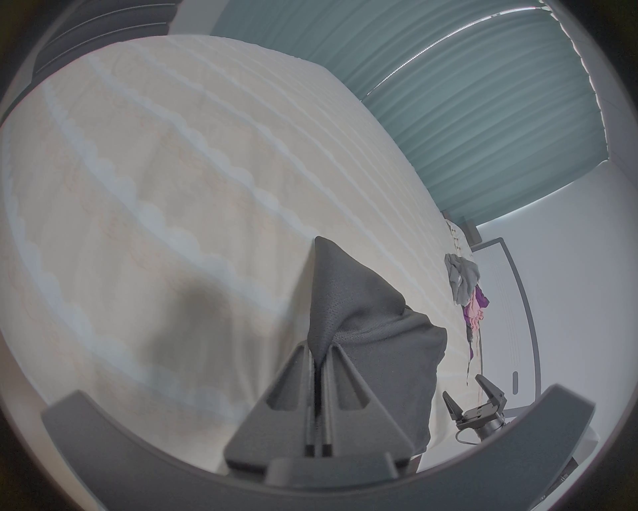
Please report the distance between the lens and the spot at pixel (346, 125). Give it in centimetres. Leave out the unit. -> 38
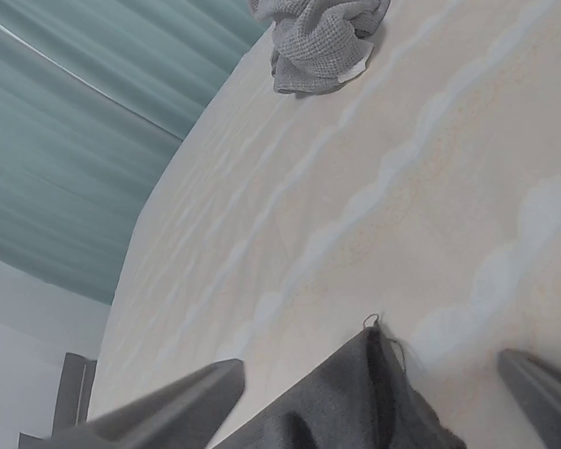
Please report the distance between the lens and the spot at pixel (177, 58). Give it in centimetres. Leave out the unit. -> 131
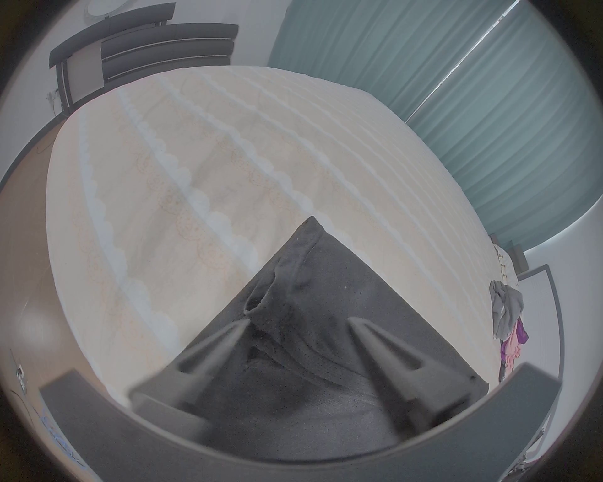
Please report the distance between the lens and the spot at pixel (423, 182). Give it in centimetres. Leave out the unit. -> 35
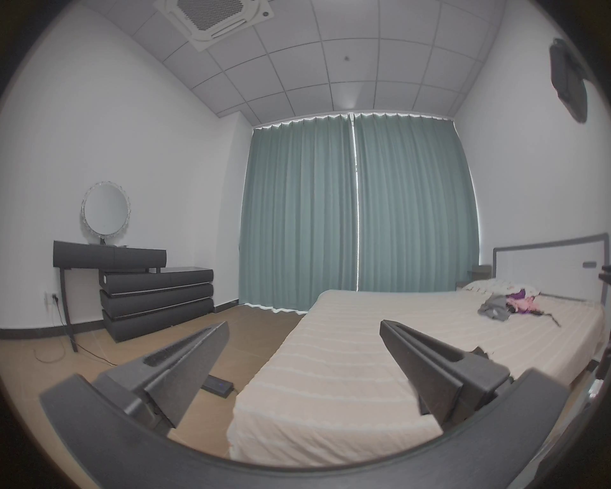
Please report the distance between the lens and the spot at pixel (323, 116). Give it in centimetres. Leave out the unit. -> 215
